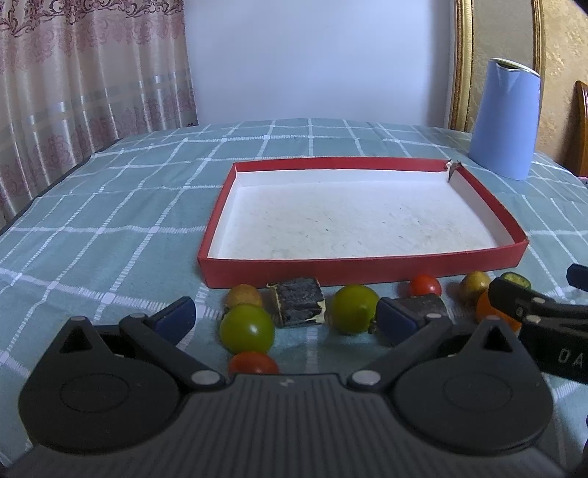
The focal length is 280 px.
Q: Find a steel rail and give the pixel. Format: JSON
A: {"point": null}
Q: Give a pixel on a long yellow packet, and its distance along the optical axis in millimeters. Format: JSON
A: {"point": null, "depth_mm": null}
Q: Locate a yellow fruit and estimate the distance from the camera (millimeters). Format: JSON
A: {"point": [474, 283], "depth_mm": 175}
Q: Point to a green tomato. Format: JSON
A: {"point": [247, 328]}
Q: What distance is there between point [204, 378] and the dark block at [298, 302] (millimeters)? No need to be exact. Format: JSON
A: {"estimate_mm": 112}
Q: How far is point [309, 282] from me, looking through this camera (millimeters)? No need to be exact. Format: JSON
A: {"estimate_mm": 177}
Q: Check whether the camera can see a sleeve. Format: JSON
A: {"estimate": false}
